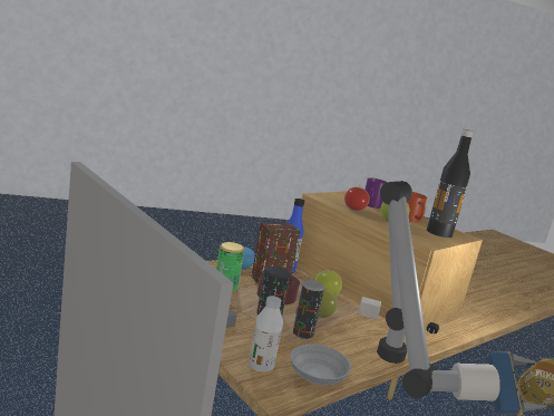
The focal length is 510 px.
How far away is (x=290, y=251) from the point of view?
4.826 feet

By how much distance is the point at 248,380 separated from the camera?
1029 millimetres

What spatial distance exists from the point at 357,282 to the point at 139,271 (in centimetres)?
69.5

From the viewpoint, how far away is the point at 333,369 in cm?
110.2

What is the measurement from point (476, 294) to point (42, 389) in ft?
5.855

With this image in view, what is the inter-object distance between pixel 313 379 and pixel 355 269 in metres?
0.501

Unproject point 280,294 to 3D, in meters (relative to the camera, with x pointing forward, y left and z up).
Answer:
(1.261, -0.009, -0.214)

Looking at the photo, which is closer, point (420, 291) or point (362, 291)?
point (420, 291)

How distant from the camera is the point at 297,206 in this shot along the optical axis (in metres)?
1.545

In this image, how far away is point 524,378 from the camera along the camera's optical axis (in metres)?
0.984

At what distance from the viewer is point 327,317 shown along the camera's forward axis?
1326mm

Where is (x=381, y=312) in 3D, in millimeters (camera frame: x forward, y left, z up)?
(1404, -292, -292)

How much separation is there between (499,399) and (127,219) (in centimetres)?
79.2

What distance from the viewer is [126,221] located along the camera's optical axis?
1014 mm

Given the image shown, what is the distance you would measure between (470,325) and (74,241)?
3.580 ft

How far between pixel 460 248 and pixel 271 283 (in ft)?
1.772

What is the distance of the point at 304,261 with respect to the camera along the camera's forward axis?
1614 millimetres

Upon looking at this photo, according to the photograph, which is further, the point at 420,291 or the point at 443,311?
the point at 443,311

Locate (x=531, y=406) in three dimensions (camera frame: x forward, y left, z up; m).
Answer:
(0.940, -0.486, -0.381)

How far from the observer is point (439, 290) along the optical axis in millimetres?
1374

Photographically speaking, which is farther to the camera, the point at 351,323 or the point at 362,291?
the point at 362,291
